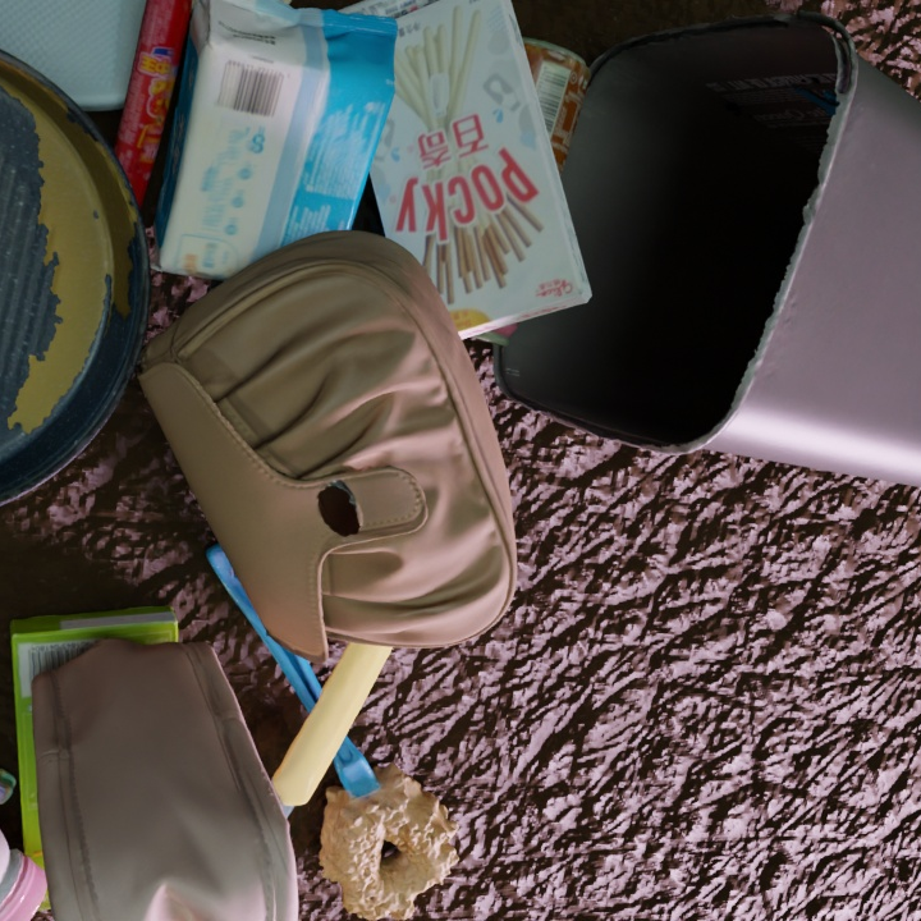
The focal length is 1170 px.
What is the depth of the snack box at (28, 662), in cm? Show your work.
Opposite edges: (40, 616), (40, 864)
Actual span ≈ 13.2 cm
Span in pixels = 864 - 616 = 248 px
Depth = focal length × actual span / span in pixels = 1170 × 13.2 / 248 = 62.3 cm
